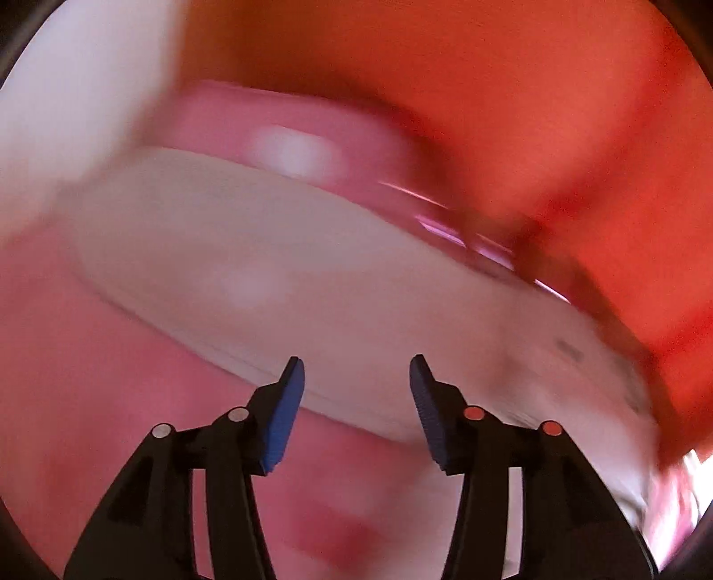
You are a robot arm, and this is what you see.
Figure out whether the spot at (581,369) or the spot at (567,400) is nearer the camera. Answer: The spot at (567,400).
Identify whichever of the spot at (179,238) and the spot at (371,498) lies farther from the camera. Answer: The spot at (179,238).
Which is closest to the camera between the spot at (163,405) and the spot at (374,391)? Answer: The spot at (163,405).
Work out how far the spot at (299,79) is from the camera's viewpoint. Measure in metres. Answer: Approx. 0.200 m.
